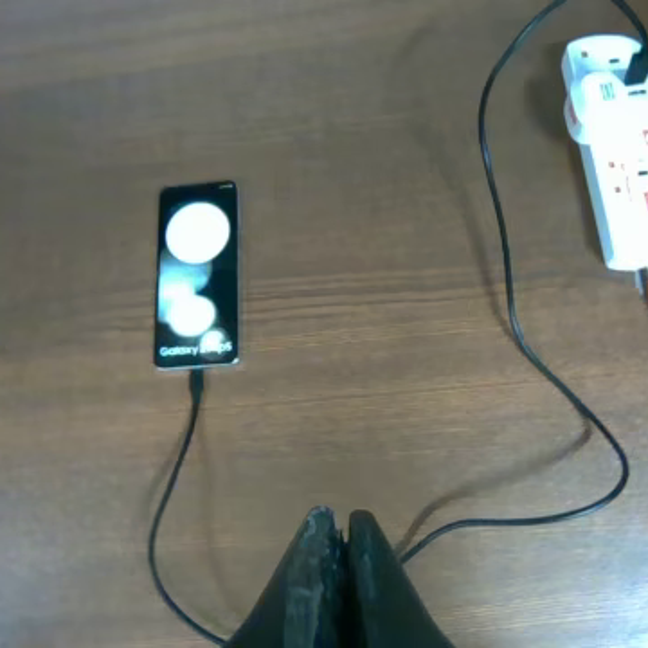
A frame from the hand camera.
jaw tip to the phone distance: 432mm
